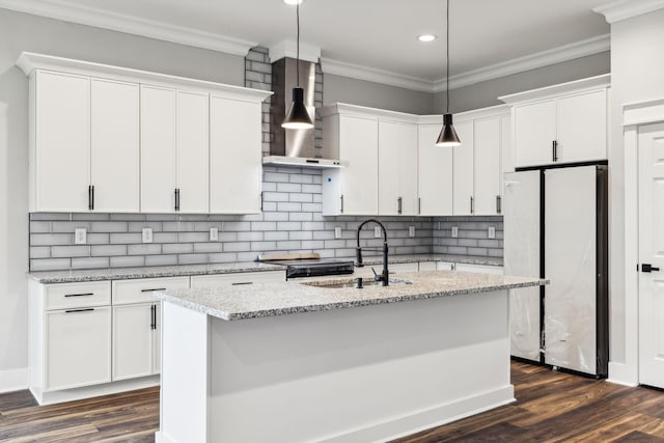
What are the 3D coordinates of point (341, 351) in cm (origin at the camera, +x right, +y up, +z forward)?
(5, -71, 302)

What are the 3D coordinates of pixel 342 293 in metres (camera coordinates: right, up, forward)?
(0.06, -0.38, 2.98)

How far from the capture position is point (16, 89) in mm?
4141

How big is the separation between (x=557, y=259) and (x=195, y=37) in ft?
12.0

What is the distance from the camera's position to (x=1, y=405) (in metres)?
3.76

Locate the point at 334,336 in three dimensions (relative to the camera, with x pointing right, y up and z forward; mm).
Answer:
(14, -620, 2992)

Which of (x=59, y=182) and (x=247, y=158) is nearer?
(x=59, y=182)

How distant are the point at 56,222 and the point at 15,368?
1116 millimetres

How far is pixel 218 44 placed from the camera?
5008 millimetres

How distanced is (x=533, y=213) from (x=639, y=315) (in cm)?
114

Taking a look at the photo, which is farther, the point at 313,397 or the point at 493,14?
the point at 493,14

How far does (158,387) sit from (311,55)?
3246 millimetres

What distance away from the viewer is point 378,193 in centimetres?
576

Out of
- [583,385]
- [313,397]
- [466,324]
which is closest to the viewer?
[313,397]

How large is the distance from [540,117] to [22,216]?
170 inches

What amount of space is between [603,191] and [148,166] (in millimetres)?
3595

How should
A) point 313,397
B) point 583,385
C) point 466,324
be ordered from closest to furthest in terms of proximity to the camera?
point 313,397, point 466,324, point 583,385

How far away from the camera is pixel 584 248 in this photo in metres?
4.46

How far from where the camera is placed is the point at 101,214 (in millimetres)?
4449

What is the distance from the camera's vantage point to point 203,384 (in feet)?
8.43

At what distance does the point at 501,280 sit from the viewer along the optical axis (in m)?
3.56

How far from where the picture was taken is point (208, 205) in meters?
4.64

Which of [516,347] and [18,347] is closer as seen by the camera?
[18,347]
